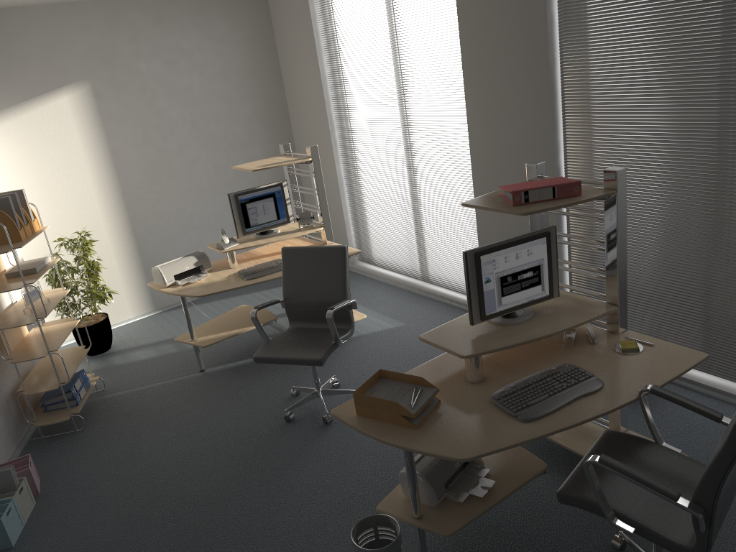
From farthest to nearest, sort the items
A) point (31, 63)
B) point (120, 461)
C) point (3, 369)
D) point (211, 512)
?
1. point (31, 63)
2. point (3, 369)
3. point (120, 461)
4. point (211, 512)

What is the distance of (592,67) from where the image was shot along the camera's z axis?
388cm

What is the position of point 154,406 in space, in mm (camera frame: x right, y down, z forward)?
(-1579, 967, 4724)

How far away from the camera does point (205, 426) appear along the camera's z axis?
435 centimetres

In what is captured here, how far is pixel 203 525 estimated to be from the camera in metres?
3.41

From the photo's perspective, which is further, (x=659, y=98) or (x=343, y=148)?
(x=343, y=148)

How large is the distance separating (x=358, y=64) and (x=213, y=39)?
5.33ft

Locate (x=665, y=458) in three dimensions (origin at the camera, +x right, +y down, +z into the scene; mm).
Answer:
(1205, 739, 2584)

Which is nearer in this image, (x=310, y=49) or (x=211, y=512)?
(x=211, y=512)

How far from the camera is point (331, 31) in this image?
5.98 meters

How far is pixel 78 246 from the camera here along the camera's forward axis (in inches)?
222

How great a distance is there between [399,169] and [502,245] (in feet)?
10.3

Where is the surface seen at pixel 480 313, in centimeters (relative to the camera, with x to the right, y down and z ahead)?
(54, 18, 306)

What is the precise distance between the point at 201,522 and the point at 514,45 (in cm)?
350

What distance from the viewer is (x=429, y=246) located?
5.80 metres

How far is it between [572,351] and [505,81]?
2.14 m

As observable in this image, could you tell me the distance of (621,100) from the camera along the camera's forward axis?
3.80m

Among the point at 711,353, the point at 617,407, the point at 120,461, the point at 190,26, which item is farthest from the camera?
the point at 190,26

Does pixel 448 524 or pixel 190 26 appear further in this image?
pixel 190 26

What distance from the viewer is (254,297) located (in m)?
6.58

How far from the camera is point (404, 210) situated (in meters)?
5.95

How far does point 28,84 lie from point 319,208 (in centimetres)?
278

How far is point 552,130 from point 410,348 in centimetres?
193
